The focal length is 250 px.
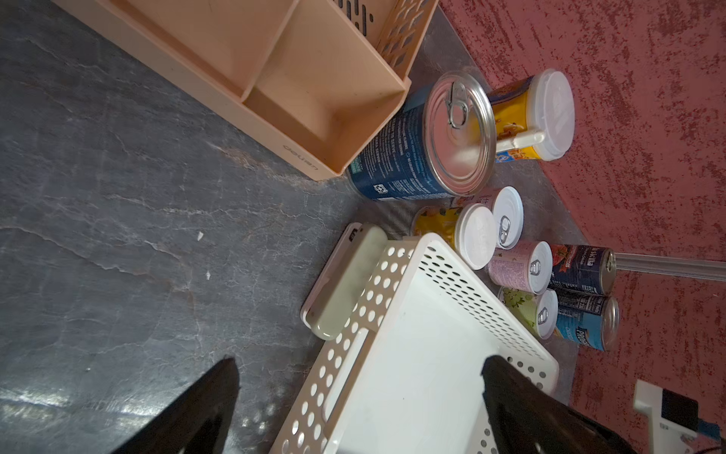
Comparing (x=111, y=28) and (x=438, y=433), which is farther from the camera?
(x=438, y=433)

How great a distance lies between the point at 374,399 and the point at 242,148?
0.280 metres

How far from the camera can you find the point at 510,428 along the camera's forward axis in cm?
8.0

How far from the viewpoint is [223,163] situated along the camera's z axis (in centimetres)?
20.2

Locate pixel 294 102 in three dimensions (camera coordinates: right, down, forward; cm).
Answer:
(-5.8, -10.0, 22.3)

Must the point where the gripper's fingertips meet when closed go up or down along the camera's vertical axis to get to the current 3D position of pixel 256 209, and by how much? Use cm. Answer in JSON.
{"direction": "up", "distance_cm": 6.3}

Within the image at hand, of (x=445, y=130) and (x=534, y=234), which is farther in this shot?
(x=534, y=234)

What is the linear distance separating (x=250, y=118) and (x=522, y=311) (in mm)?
438

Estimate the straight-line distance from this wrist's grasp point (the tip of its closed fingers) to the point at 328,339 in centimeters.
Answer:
13.2

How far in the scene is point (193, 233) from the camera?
192 millimetres

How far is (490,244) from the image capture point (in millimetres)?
280

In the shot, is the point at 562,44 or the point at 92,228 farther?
the point at 562,44

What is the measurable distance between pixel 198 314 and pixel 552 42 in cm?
51.2

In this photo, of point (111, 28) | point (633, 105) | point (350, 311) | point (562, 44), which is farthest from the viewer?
point (633, 105)

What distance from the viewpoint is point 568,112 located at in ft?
0.703

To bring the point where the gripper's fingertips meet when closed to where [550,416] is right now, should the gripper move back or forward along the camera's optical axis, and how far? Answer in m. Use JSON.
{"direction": "back", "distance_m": 0.030}

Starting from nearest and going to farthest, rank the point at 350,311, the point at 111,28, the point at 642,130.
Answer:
the point at 111,28 → the point at 350,311 → the point at 642,130

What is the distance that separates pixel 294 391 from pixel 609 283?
517 millimetres

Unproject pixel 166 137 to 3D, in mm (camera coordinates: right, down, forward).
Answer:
(-138, -59, 182)

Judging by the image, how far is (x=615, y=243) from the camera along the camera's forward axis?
682 mm

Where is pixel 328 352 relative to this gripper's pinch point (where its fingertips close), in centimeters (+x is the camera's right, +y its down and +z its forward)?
(-2.9, 5.8, 13.7)

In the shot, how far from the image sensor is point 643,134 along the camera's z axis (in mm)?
402

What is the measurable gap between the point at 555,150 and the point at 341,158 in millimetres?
174

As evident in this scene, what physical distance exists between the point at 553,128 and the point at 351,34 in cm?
16.6

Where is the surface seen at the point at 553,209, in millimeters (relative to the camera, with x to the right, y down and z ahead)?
(414, -33, 546)

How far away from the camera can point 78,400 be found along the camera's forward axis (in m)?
0.161

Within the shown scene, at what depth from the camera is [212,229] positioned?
199mm
